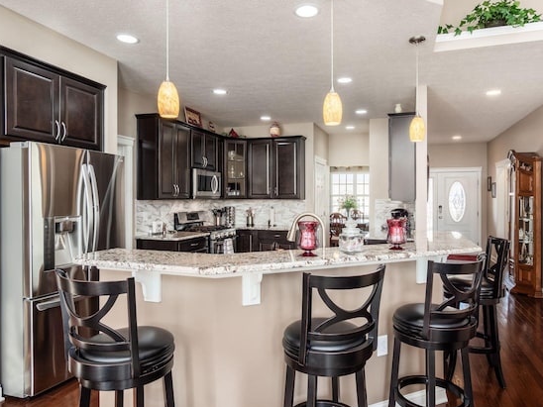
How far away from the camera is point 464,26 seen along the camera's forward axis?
146 inches

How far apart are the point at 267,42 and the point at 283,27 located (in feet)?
1.07

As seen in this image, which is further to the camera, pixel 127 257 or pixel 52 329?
pixel 52 329

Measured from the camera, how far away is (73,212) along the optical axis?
304 centimetres

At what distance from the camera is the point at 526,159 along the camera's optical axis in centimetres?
546

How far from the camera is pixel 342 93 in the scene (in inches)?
191

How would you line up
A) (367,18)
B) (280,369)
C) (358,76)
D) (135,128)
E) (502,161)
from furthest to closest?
(502,161) > (135,128) > (358,76) > (367,18) > (280,369)

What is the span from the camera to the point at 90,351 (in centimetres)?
173

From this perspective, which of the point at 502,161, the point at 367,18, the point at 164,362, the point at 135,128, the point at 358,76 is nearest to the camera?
the point at 164,362

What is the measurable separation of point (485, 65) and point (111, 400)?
4158 mm

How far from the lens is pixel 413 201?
4.95 metres

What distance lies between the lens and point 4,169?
2798 mm

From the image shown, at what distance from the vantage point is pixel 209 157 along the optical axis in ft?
20.2

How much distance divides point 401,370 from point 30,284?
255 centimetres

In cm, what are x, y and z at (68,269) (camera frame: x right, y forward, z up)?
(-148, 299, -49)

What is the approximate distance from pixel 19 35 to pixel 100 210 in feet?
4.51

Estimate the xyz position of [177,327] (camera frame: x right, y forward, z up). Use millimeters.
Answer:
(-496, 2149, -658)

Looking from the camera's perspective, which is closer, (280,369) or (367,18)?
(280,369)

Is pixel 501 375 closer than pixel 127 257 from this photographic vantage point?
No

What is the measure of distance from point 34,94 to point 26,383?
2.02 m

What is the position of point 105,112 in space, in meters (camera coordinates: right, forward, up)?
(-1.50, 3.67, 0.83)

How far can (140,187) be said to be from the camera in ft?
16.3

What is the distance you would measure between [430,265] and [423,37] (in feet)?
6.74
